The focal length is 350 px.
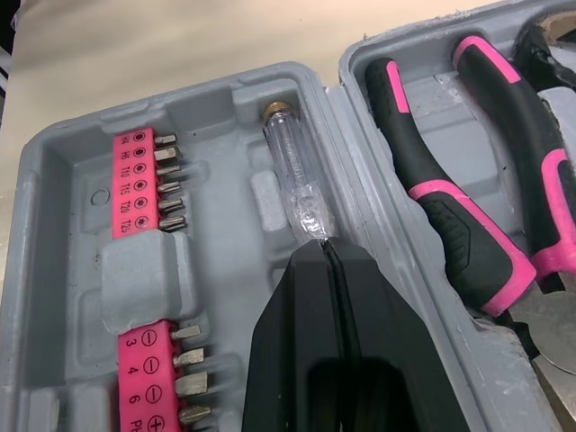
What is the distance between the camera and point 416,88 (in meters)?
0.147

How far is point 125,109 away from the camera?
14.0 cm

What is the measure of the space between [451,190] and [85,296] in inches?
5.14

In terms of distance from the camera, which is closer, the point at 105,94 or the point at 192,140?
the point at 192,140

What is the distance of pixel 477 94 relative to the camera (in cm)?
13.8

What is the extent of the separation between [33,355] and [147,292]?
39 millimetres

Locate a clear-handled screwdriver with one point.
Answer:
(293, 185)

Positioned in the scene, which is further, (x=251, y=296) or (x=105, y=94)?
(x=105, y=94)

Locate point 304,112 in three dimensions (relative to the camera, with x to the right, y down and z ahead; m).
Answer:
(0.006, -0.038, 0.136)

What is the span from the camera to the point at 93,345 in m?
0.117

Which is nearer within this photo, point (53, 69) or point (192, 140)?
point (192, 140)

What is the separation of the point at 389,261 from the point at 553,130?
73mm

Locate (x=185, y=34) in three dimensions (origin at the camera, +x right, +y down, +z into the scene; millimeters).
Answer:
(-55, -96, 189)

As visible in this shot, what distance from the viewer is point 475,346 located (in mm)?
94

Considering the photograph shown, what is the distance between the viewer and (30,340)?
0.350 feet

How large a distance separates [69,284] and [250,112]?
0.304 ft

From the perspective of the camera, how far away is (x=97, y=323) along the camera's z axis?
12.1 cm

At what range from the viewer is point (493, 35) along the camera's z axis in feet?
0.478
